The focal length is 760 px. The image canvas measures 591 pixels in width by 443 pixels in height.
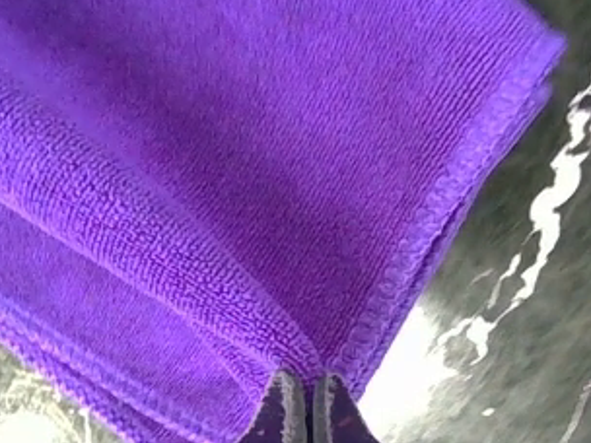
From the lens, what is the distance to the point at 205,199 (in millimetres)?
199

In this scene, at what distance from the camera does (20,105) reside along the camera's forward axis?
6.27 inches

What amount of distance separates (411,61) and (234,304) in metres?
0.08

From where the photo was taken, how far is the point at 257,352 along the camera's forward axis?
14.9 cm

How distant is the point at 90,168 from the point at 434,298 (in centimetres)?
9.6

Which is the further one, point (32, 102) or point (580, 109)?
point (580, 109)

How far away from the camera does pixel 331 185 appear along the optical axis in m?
0.20

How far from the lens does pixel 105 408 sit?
0.20 metres

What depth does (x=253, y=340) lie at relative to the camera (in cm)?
14.9

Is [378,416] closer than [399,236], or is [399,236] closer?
[399,236]

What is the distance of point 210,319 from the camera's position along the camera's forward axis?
5.95 inches

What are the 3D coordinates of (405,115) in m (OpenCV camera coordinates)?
(0.027, -0.025, 0.188)

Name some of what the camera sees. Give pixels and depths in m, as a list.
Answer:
- purple cloth [78,90]: 0.203 m

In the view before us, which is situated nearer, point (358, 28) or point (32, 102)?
point (32, 102)

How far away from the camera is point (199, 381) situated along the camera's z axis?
0.20 meters

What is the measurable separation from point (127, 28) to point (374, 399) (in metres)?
0.12

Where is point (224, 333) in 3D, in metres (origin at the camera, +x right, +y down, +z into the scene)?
(-0.014, 0.022, 0.152)
